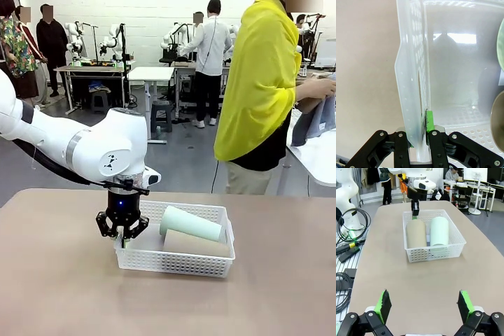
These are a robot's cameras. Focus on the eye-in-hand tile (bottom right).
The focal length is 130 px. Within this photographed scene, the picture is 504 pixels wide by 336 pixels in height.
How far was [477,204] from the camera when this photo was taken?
296.6 cm

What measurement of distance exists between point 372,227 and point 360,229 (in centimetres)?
24.1

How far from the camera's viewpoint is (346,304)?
0.465 m

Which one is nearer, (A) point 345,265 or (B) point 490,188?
(A) point 345,265

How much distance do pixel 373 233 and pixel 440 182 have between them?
4054 mm

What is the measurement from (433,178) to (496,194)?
8.060 feet

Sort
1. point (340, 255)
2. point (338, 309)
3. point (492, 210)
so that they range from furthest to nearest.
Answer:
point (492, 210)
point (340, 255)
point (338, 309)

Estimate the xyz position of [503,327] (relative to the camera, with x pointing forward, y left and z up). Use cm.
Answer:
(6.6, -6.0, -5.4)

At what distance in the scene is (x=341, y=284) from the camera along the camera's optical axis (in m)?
0.533

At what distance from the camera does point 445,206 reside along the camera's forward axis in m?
0.899

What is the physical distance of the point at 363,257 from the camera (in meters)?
0.485

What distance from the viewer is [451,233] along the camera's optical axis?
538 millimetres

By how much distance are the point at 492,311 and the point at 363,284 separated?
407mm

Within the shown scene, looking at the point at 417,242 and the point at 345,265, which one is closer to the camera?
the point at 417,242

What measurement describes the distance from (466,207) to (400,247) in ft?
8.948

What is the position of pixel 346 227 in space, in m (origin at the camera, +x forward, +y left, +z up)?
(0.787, 0.516, 0.177)

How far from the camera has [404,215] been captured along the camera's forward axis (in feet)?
1.944

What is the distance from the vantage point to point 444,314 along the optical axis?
304 mm

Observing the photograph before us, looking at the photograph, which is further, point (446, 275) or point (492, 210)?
point (492, 210)

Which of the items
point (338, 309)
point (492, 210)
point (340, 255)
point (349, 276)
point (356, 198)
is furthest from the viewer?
point (356, 198)

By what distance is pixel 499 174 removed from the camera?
3360 millimetres

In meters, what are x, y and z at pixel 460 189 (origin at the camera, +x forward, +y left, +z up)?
(2.505, -0.887, 1.390)

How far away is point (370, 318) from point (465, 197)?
10.040ft
